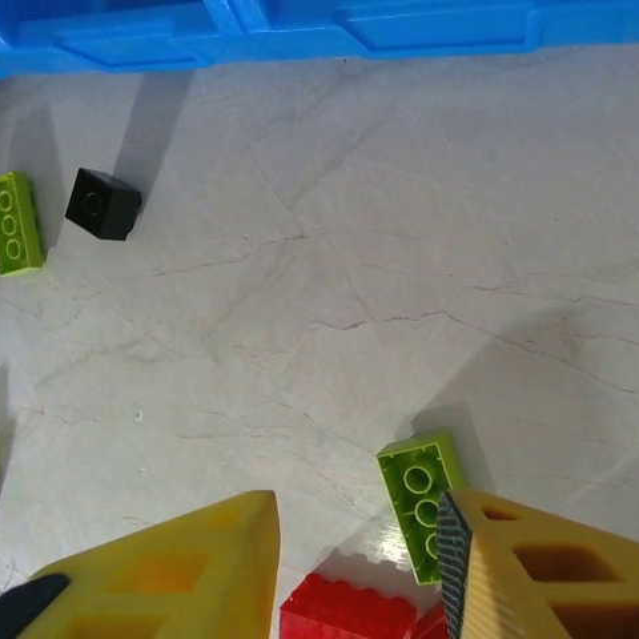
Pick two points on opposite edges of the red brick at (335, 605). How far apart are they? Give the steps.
Physical size ≈ 6.7 cm
Endpoints: (282, 605), (413, 605)
Apparent size = 413 − 282 = 131 px
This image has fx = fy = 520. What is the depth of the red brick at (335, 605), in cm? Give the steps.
Distance from the camera = focal length × physical size ÷ apparent size = 520 × 6.7 ÷ 131 = 26.6 cm
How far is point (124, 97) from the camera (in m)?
0.311
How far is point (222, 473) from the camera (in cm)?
30.8
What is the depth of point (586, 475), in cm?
23.1
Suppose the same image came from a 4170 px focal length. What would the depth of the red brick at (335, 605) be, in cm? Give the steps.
Distance from the camera = focal length × physical size ÷ apparent size = 4170 × 6.7 ÷ 131 = 213.3 cm
